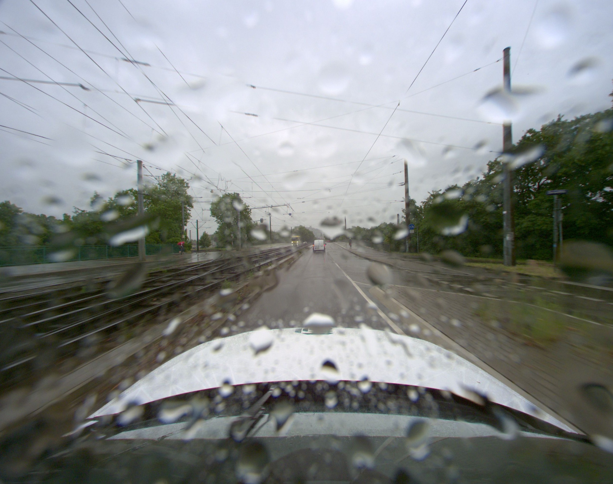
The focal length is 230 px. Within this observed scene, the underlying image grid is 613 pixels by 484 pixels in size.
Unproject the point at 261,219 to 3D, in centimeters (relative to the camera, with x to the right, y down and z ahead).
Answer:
(-971, -415, 4505)

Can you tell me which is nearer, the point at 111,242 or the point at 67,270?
the point at 67,270

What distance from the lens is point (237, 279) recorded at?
26.2 ft

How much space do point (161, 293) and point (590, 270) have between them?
1862 cm

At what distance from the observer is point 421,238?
2500 cm

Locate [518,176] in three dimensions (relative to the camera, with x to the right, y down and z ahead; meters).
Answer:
(19.83, -6.01, 21.90)

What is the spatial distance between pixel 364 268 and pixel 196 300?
8.95 meters

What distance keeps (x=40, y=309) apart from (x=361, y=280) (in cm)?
910

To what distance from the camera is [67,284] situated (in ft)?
27.1

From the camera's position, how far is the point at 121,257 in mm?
23526

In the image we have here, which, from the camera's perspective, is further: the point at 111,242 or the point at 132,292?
the point at 111,242

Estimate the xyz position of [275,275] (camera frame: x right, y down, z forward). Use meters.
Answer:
(-1.53, 1.48, 9.84)

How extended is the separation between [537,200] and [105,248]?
35.8 meters

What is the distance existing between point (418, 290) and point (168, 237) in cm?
3656

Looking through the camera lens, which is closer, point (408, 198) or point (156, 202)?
point (408, 198)

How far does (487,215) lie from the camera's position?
17587 mm

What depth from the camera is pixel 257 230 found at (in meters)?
62.9

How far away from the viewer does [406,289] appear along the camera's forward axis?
6417mm

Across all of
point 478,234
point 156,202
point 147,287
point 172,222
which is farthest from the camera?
point 156,202

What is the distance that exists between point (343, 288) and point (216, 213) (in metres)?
56.1

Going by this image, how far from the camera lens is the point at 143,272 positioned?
11.3m

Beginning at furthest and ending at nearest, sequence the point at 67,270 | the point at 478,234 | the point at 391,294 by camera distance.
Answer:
the point at 478,234 → the point at 67,270 → the point at 391,294

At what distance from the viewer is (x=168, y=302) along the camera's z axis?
5202mm
